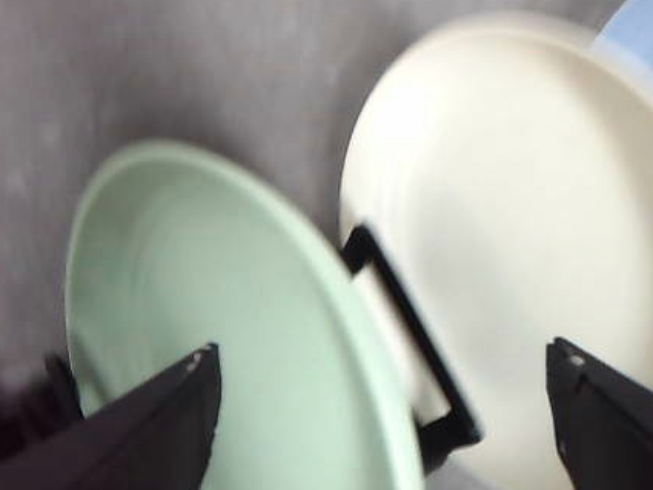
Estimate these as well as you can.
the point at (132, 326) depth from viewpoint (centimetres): 31.4
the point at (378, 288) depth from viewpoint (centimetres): 32.2
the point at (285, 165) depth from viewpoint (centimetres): 41.2
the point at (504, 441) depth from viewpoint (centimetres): 31.8
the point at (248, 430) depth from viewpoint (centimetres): 28.3
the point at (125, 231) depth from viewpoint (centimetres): 29.5
